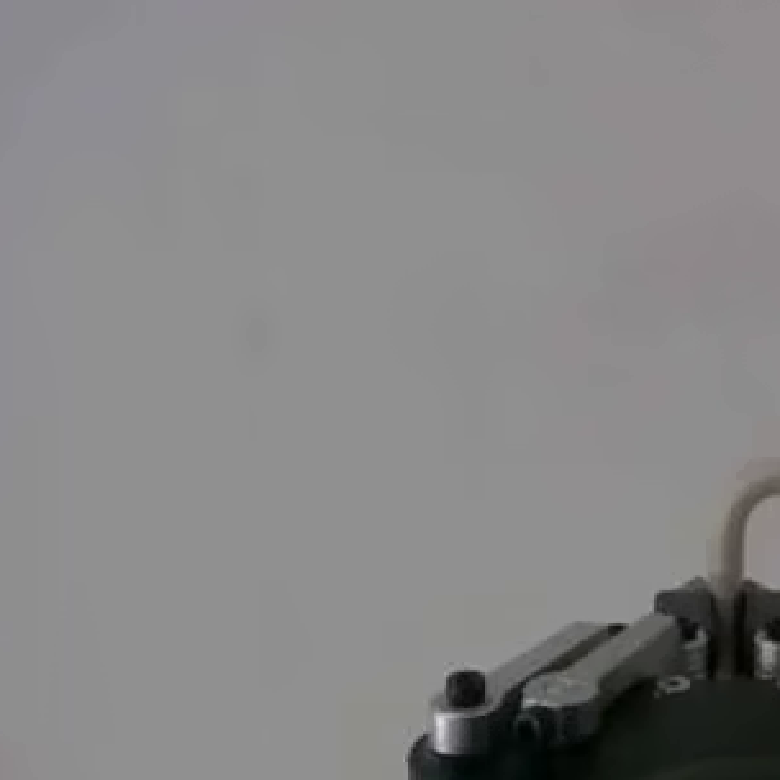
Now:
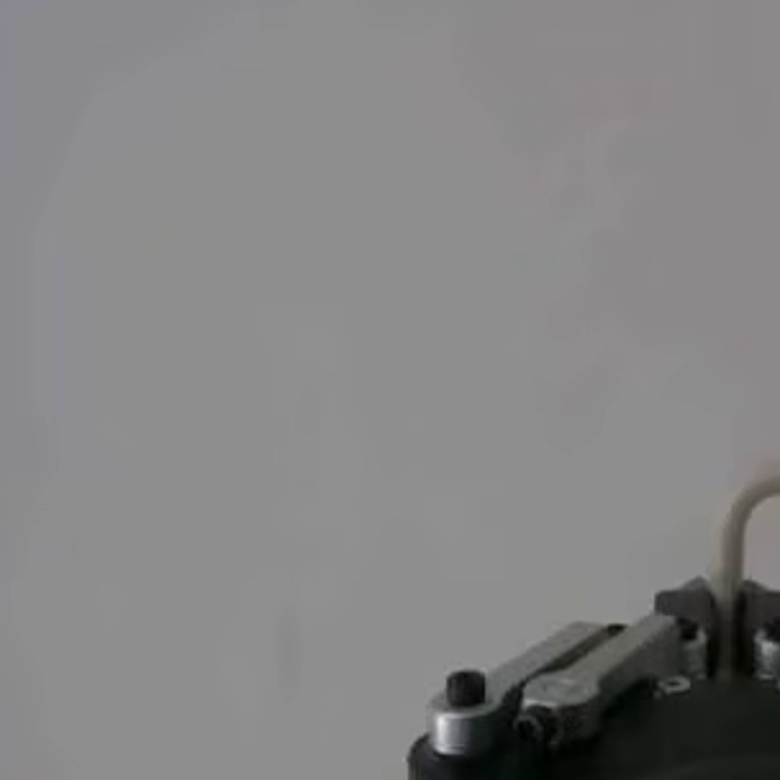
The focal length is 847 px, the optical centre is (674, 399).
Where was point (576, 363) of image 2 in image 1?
[525, 42]
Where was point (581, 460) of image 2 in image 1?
[532, 139]
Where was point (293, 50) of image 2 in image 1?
out of view
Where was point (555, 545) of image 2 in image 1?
[510, 225]
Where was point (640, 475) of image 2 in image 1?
[590, 151]
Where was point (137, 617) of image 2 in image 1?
[114, 319]
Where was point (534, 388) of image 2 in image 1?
[486, 70]
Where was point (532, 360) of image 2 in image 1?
[483, 43]
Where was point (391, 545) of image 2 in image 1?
[353, 234]
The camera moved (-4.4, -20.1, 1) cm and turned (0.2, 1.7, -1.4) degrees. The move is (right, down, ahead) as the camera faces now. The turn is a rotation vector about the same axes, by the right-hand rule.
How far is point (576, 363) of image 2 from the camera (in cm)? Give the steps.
Same point in image 1: (525, 42)
Lens distortion: small
Without the rotation = (525, 42) rotated by (-0.2, -1.7, 1.4) degrees = (508, 40)
Shift in y = 40 - 363 = -323 px
Pixels from centre = 40 - 399 = -359 px
Depth = (focal length * move down - pixels from centre * move ahead) / shift = (847 * (-20.1) - (-359) * 1) / (-323) = (-17024.7 - (-359)) / (-323) = -16665.7 / (-323) = 51.6 cm
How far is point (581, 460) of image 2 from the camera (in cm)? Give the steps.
Same point in image 1: (532, 139)
Lens distortion: small
Without the rotation = (532, 139) rotated by (-0.2, -1.7, 1.4) degrees = (513, 137)
Shift in y = 137 - 460 = -323 px
Pixels from centre = 137 - 399 = -262 px
Depth = (focal length * move down - pixels from centre * move ahead) / shift = (847 * (-20.1) - (-262) * 1) / (-323) = (-17024.7 - (-262)) / (-323) = -16762.7 / (-323) = 51.9 cm
